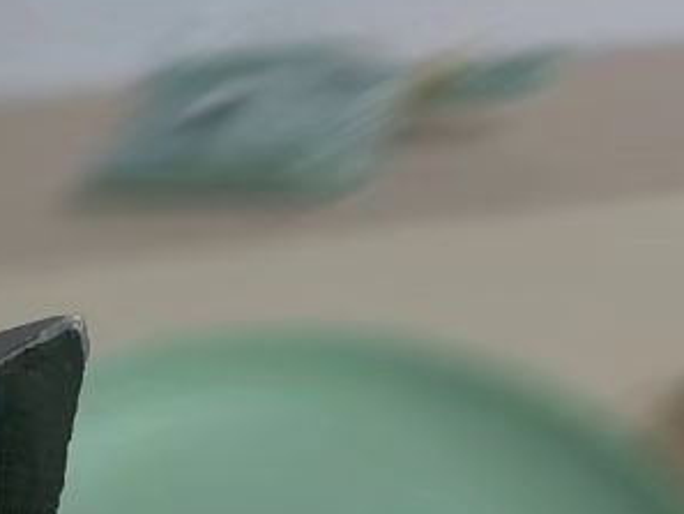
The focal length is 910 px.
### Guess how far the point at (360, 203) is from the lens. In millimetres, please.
Roughly 372 mm.

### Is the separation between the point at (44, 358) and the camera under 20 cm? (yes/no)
Yes.

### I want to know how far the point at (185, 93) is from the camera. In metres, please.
Roughly 0.468 m.

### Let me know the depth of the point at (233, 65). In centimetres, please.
Roughly 47.4 cm.

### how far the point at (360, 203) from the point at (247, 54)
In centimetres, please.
Roughly 14.4 cm.

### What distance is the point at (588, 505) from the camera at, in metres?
Roughly 0.211 m.

